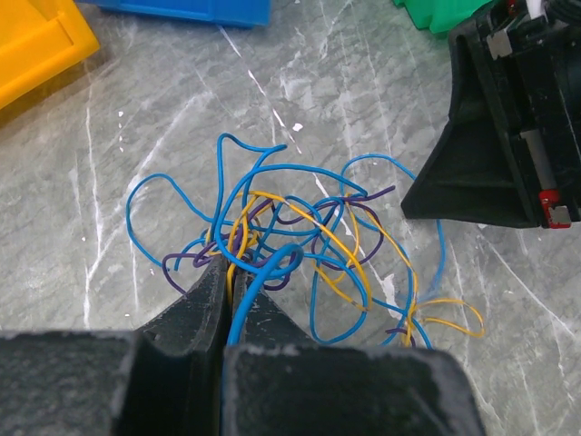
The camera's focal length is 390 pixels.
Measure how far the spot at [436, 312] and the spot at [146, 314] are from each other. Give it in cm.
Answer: I get 18 cm.
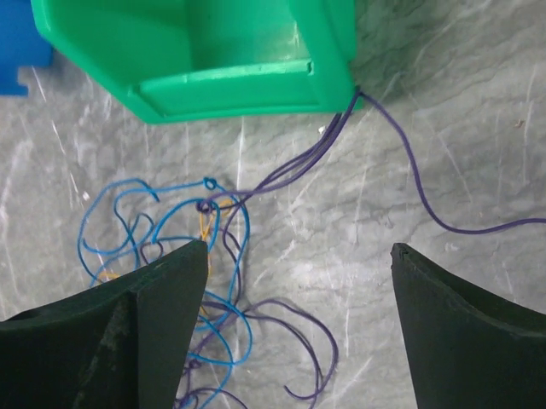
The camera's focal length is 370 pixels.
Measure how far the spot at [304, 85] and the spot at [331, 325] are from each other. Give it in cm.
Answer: I get 14 cm.
